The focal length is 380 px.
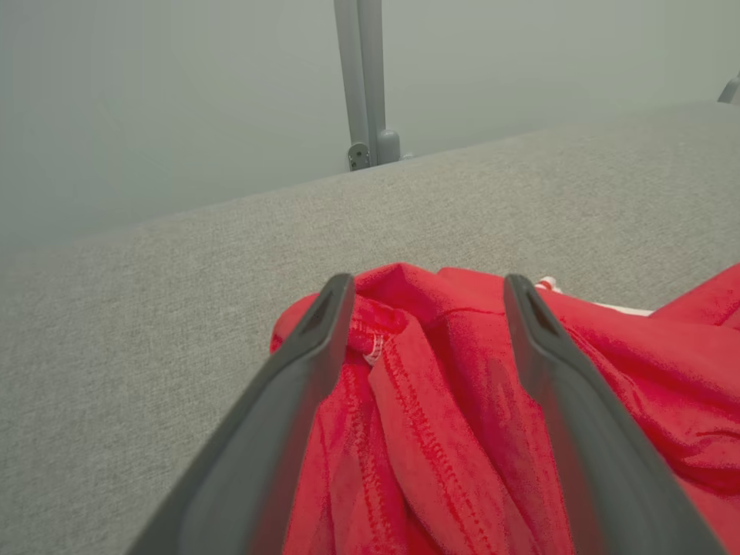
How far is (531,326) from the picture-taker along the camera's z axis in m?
0.082

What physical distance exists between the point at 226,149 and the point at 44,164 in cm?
22.2

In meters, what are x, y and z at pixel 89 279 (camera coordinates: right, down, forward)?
(-0.187, 0.001, 0.272)

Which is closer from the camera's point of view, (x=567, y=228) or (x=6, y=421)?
(x=6, y=421)

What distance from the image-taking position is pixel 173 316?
23.8 cm

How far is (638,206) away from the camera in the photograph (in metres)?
0.276

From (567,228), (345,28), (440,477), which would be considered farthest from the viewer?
(345,28)

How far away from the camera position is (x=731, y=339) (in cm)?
15.5

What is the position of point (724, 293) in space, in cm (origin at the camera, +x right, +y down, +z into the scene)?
(19.4, 0.9, 18.0)

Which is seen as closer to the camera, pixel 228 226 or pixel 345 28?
pixel 228 226

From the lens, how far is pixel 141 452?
18.5cm

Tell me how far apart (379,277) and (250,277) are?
4.83 inches

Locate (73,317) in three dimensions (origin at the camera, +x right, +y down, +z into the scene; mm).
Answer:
(-178, 24, 246)

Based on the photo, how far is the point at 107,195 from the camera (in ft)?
1.871

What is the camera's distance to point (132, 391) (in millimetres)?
206

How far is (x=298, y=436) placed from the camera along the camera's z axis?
7.4cm

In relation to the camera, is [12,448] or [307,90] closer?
[12,448]

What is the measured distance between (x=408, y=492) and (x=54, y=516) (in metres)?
0.158

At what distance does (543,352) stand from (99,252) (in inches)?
12.63

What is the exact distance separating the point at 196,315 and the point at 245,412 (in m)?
0.185

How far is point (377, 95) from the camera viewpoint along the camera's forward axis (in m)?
0.600

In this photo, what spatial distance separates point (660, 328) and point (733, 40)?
42.24 inches

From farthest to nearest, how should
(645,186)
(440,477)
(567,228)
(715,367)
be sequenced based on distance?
1. (645,186)
2. (567,228)
3. (715,367)
4. (440,477)
